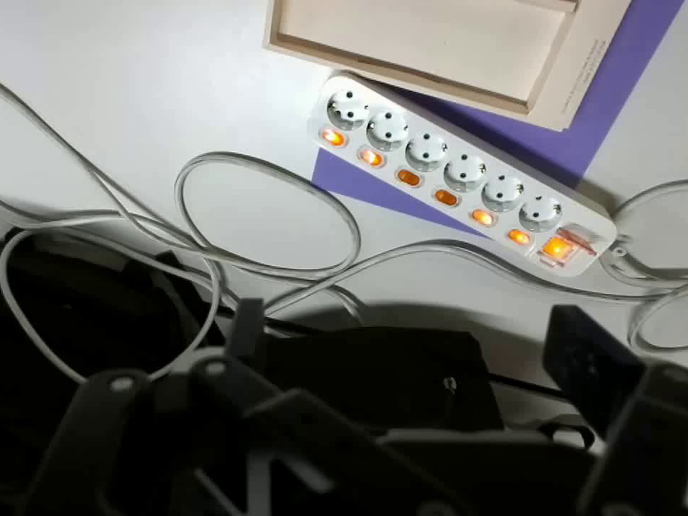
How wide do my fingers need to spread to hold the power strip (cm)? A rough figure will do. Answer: 8
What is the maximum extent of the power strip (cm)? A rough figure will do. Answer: 31
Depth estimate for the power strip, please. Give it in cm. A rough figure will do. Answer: 51
